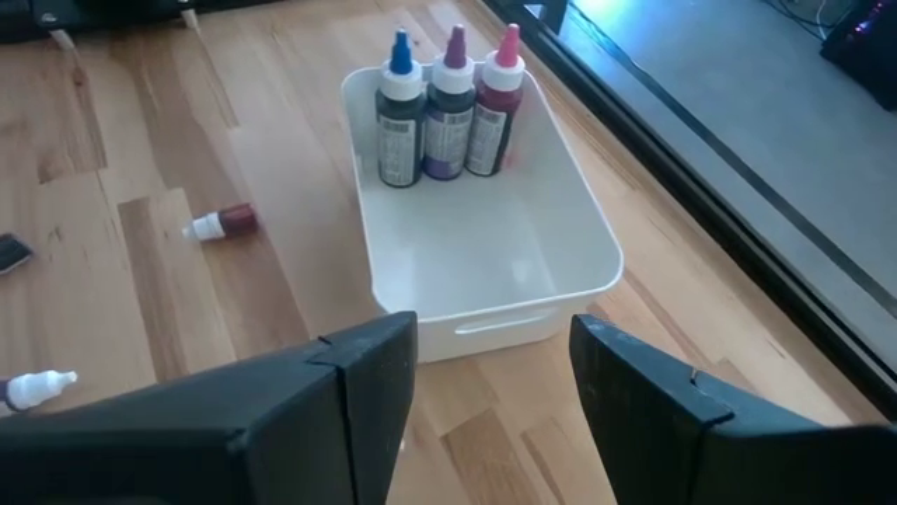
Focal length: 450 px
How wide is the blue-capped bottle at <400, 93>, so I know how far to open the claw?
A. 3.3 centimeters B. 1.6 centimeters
A
